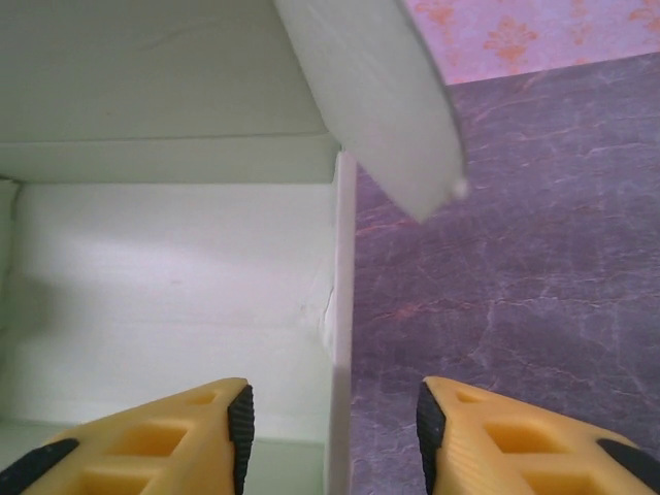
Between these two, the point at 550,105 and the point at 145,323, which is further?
the point at 550,105

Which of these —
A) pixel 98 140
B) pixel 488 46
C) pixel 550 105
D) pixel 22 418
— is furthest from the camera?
pixel 488 46

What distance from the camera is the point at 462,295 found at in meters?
0.291

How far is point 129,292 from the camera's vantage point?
0.522ft

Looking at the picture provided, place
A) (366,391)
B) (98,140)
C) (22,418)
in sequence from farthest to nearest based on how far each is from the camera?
(366,391), (22,418), (98,140)

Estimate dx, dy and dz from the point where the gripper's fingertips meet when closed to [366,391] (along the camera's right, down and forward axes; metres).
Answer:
(0.021, 0.064, 0.178)

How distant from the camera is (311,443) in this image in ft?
0.478

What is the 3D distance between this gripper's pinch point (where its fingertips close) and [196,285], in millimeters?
86

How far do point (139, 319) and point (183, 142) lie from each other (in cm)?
7.2

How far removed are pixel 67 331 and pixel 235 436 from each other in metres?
0.120

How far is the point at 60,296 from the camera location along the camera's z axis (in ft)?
0.534

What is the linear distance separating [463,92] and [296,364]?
17.80 inches

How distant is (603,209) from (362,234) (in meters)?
0.196

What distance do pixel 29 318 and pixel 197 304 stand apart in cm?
7.3

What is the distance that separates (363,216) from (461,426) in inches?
13.70

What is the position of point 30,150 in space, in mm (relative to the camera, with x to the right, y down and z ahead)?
(-111, -34, 146)

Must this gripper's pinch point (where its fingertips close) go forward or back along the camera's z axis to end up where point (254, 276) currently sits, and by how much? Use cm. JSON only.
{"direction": "forward", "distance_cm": 6.2}

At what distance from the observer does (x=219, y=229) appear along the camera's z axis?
0.159 metres

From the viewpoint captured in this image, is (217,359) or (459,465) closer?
(459,465)

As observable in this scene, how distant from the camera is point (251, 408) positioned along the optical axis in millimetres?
92

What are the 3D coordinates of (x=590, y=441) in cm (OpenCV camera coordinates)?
(4.0, 3.1, 6.2)

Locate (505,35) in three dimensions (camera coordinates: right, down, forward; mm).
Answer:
(196, -238, 455)

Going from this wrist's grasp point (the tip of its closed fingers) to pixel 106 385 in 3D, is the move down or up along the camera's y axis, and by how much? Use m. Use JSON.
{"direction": "down", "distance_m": 0.020}

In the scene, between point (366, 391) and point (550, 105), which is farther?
point (550, 105)

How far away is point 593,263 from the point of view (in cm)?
26.2

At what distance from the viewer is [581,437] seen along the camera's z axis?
0.063 meters

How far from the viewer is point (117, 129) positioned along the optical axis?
132 millimetres
